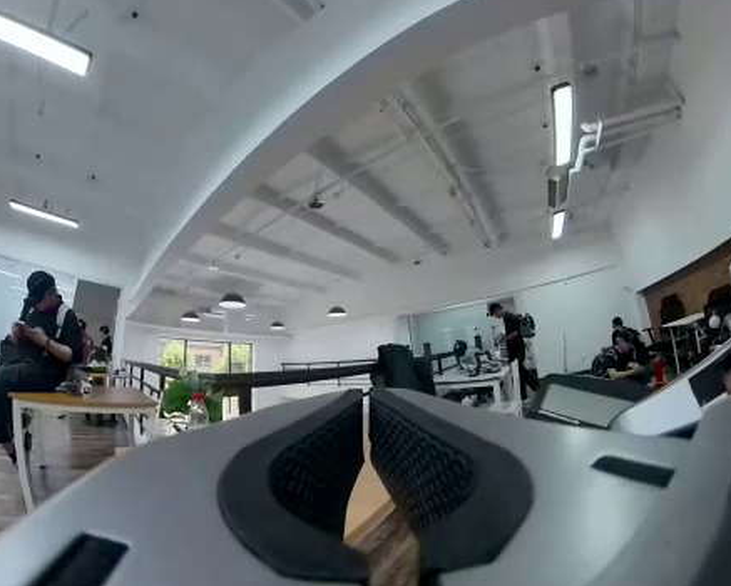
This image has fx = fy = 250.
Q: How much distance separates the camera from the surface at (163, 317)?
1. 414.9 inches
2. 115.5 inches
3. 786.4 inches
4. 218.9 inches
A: 4.
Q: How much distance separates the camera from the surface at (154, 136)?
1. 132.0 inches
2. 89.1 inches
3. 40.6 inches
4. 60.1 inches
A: 2.
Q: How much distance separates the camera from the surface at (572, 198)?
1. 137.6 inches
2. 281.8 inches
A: 1.
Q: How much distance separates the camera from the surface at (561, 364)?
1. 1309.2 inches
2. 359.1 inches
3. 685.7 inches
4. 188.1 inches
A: 4.
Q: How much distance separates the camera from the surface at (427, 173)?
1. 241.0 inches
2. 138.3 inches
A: 2.
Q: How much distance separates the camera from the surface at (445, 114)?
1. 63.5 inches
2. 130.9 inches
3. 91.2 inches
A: 3.
